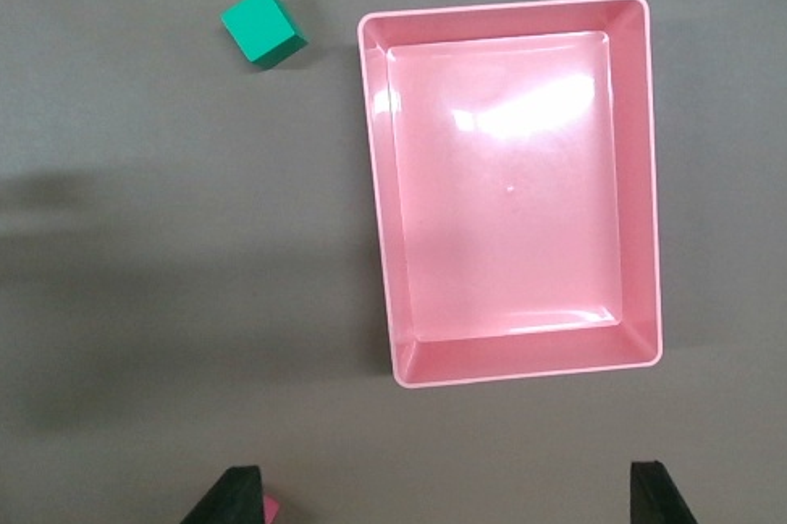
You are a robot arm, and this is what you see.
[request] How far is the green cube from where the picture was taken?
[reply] It's about 21.8 in away.
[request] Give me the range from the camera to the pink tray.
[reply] Approximately 24.3 in.
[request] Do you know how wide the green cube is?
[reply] Something like 2.1 in.
